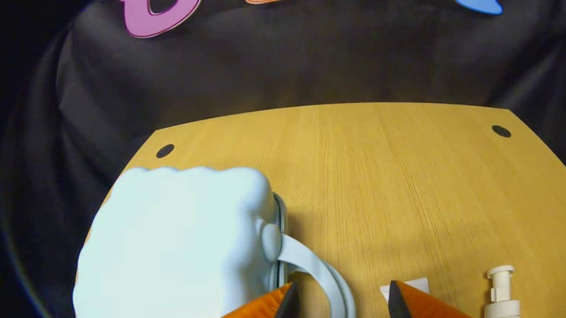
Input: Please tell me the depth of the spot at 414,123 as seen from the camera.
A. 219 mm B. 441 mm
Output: B
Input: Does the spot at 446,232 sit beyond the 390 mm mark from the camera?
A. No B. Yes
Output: A
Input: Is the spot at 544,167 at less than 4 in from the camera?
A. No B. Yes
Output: A
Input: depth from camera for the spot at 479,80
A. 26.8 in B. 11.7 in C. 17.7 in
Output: C
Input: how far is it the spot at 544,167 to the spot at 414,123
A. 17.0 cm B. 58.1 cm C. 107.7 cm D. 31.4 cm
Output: D
